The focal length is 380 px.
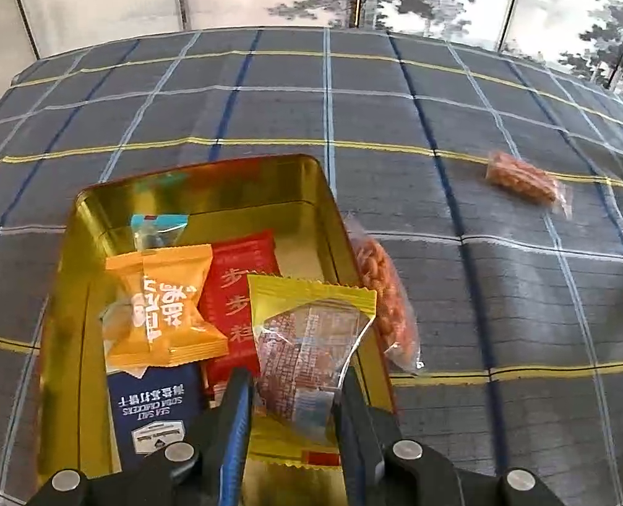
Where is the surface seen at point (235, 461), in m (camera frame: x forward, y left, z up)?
(0.074, 0.017, -0.046)

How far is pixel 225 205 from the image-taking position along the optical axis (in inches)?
10.93

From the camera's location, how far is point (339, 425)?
9.1cm

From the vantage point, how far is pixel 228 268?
0.790ft

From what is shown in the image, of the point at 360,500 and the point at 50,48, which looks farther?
the point at 50,48

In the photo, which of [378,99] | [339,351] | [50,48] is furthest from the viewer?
[50,48]

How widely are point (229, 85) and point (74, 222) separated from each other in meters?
0.271

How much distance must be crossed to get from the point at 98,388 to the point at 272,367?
15.8 centimetres

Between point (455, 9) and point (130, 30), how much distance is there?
0.959 meters

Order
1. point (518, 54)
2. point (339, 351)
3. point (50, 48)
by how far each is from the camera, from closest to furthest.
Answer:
point (339, 351) → point (50, 48) → point (518, 54)

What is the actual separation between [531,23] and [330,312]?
1320 mm

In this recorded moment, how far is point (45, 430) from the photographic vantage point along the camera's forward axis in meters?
0.141

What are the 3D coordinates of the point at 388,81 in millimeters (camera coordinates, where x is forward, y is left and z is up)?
(437, -97, 216)

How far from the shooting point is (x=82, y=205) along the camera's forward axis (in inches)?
9.14

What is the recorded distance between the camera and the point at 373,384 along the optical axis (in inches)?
6.81

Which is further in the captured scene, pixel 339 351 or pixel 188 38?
pixel 188 38

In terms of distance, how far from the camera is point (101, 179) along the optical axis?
0.314 m

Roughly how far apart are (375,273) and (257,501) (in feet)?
0.475

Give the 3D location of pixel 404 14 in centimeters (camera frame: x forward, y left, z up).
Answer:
(91.4, -27.0, 68.5)

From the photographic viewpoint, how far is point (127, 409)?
0.178 m

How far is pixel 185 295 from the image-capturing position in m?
0.200

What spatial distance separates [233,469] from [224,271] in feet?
0.577

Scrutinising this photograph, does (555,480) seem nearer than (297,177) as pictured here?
Yes
